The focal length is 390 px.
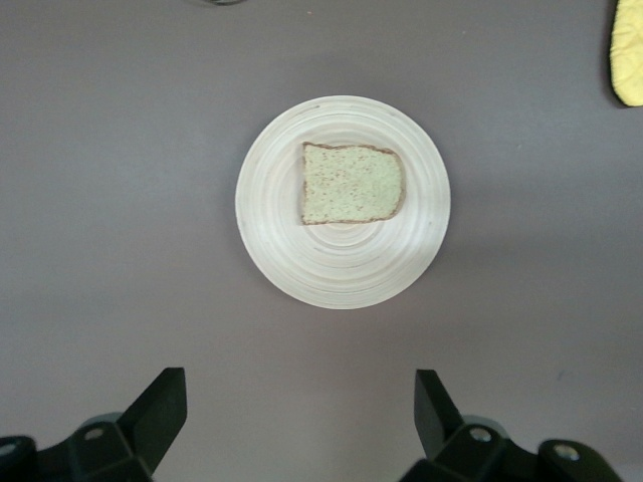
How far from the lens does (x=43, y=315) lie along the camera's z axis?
0.622 m

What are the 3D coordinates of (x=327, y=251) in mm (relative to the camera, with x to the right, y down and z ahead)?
(4, 9, 590)

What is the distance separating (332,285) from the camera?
0.583 m

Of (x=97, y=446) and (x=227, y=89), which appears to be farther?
(x=227, y=89)

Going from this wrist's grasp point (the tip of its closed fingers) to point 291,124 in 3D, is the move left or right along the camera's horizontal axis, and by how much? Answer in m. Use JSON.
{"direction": "left", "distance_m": 0.035}

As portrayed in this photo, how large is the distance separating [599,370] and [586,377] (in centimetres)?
2.3

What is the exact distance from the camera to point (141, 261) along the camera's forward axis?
0.606 m

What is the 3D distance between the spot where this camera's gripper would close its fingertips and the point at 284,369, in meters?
0.494

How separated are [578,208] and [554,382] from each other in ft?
0.936

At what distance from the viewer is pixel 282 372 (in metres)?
0.636

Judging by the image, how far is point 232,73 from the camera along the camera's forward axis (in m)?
0.559

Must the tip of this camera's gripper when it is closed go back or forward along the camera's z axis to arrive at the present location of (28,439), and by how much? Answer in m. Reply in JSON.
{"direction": "back", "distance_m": 0.063}

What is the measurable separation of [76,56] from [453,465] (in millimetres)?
686

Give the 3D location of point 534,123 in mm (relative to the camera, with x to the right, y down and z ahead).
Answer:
(308, -180, 567)

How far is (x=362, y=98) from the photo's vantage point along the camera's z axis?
52.5 centimetres

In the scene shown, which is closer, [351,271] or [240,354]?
[351,271]

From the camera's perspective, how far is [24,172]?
1.915 ft

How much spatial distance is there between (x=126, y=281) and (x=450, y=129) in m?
0.550

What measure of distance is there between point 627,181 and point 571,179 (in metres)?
0.085

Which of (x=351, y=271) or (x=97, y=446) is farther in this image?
(x=351, y=271)

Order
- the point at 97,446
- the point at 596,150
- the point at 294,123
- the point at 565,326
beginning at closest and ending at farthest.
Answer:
the point at 97,446 → the point at 294,123 → the point at 596,150 → the point at 565,326

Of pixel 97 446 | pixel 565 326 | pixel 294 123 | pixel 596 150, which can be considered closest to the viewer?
pixel 97 446

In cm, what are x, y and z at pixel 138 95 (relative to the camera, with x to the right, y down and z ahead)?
(-27.2, -21.8, 56.4)

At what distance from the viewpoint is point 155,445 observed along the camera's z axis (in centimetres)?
12.6

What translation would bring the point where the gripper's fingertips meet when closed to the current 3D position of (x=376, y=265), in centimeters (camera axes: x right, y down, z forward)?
(8.7, -3.2, 41.9)

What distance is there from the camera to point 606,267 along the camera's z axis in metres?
0.601

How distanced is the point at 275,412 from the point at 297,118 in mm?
468
